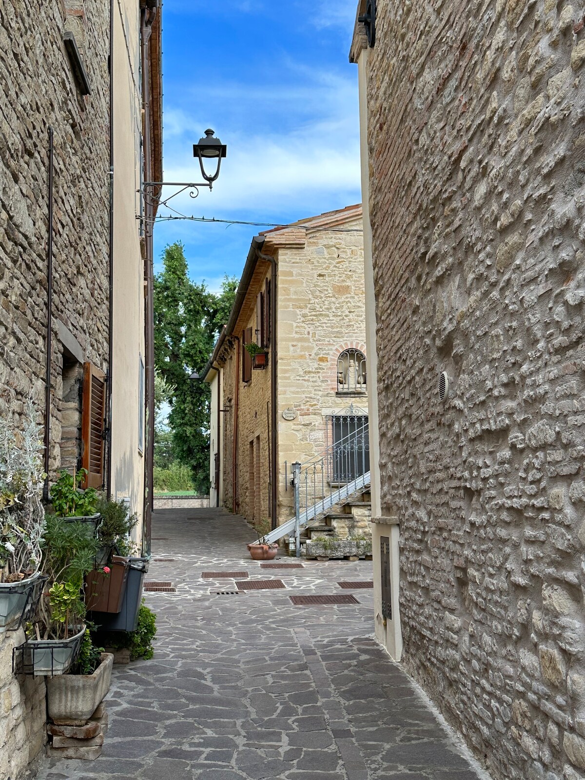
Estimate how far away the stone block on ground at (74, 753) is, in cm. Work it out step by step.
Edges: (47, 752), (101, 753)
Physical size ≈ 27.4 cm
Size in pixels = √((101 - 47)² + (753 - 752)²) = 54 px
Focal length ≈ 750 px
Depth = focal length × physical size / size in pixels = 750 × 27.4 / 54 = 380.6 cm
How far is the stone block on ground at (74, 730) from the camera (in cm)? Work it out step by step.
Edges: (47, 732), (102, 729)
Physical size ≈ 27.8 cm
Size in pixels = √((102 - 47)² + (732 - 729)²) = 55 px
Depth = focal length × physical size / size in pixels = 750 × 27.8 / 55 = 379.1 cm
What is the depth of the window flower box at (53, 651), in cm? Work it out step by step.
Edges: (12, 666), (80, 647)
Physical size ≈ 31.5 cm
Size in pixels = √((80 - 12)² + (666 - 647)²) = 71 px
Depth = focal length × physical size / size in pixels = 750 × 31.5 / 71 = 332.7 cm
